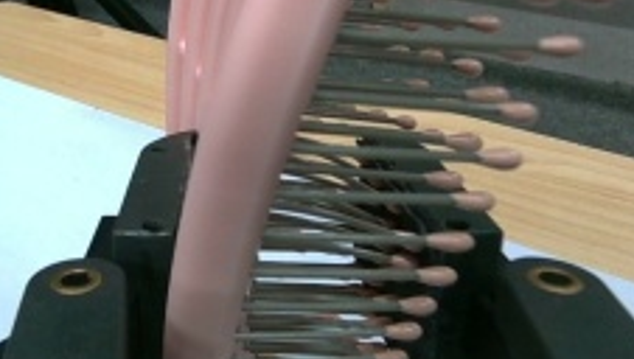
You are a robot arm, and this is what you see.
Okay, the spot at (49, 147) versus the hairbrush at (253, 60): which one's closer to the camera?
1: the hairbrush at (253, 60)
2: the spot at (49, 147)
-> 1
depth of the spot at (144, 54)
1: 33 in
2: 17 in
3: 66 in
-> 2
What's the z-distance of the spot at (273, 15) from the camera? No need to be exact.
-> 2 in.
